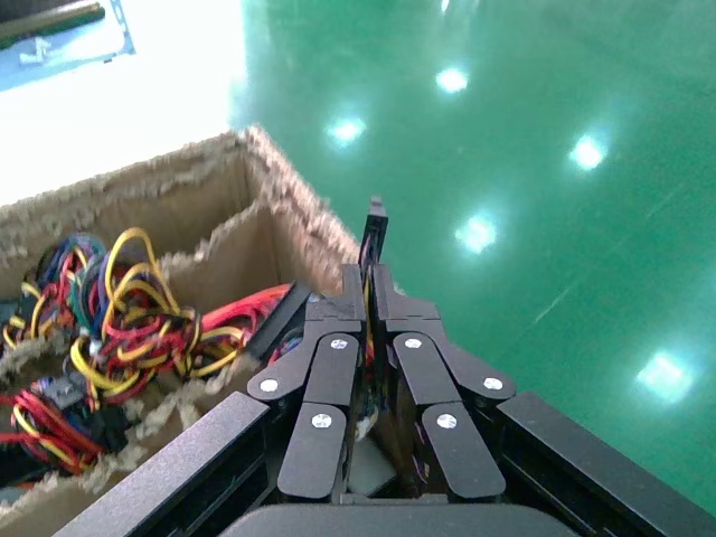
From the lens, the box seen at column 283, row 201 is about 11.9in away.
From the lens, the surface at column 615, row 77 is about 89.1in away.
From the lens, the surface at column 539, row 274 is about 60.4in away.
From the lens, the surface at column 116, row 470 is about 8.5in away.
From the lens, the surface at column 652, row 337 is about 55.5in away.
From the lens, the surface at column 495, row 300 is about 57.9in away.
